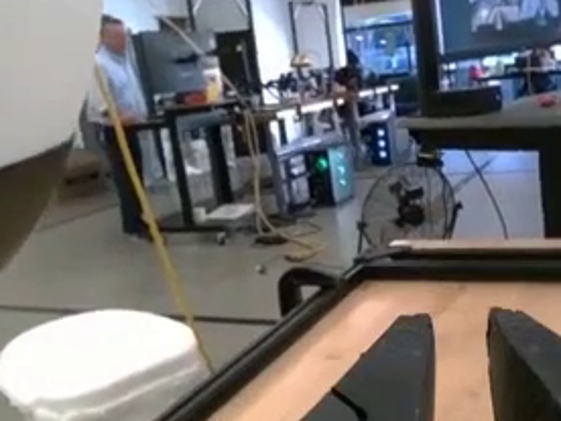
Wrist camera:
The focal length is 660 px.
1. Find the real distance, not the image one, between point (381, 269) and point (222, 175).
Roughly 398 centimetres.
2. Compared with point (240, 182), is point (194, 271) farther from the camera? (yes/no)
no
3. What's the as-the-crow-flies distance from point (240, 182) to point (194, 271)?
~121 centimetres
